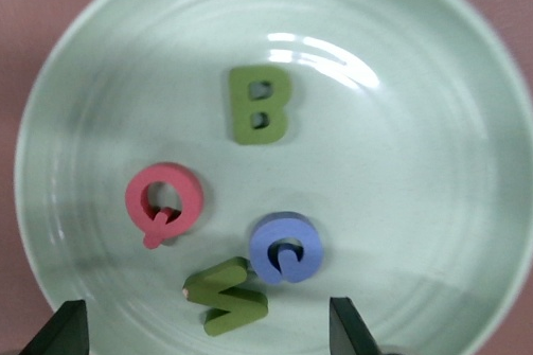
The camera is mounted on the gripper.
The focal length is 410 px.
Looking at the picture, what's the actual width of the pink letter? Answer in a sentence.
I'd estimate 3.4 centimetres.
What's the z-distance of the pink letter from the camera? Tell me briefly.
Roughly 17.7 centimetres from the viewpoint.
